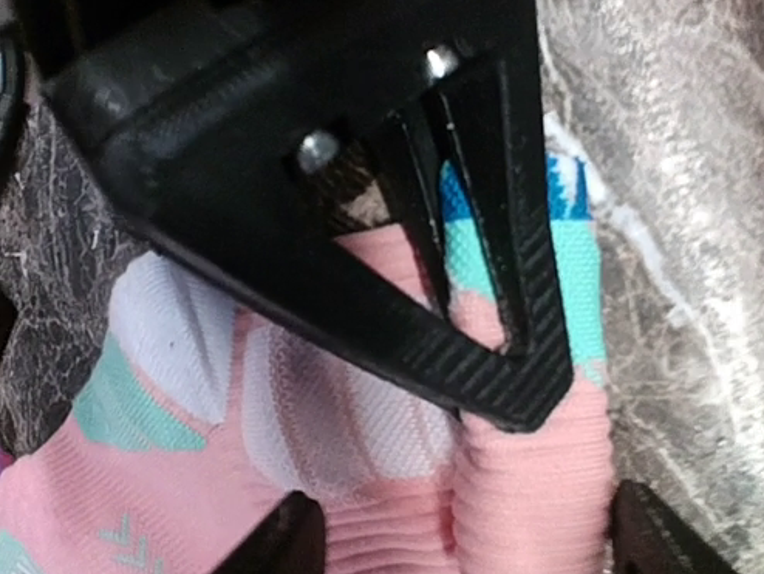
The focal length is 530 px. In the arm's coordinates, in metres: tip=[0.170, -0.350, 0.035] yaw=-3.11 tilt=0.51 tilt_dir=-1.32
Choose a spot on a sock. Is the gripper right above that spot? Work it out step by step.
Sock: pixel (208, 413)
Going straight down, the gripper lands at: (470, 515)
Error right in the picture ≈ -0.058 m
Error up in the picture ≈ 0.017 m
Picture right, in the arm's axes = (cos(yaw), sin(yaw)) = (cos(-3.11), sin(-3.11)) = (-1.000, -0.032)
Picture up, in the arm's axes = (-sin(yaw), cos(yaw)) = (0.032, -1.000)
Move = error right * picture right + error up * picture up = -0.058 * (-1.000, -0.032) + 0.017 * (0.032, -1.000) = (0.059, -0.015) m
New position = tip + move = (0.170, -0.350) + (0.059, -0.015) = (0.229, -0.365) m
Distance to move = sqrt(0.059^2 + (-0.015)^2) = 0.061 m
Lined up (within 0.02 m)? 0.061 >= 0.02, so no
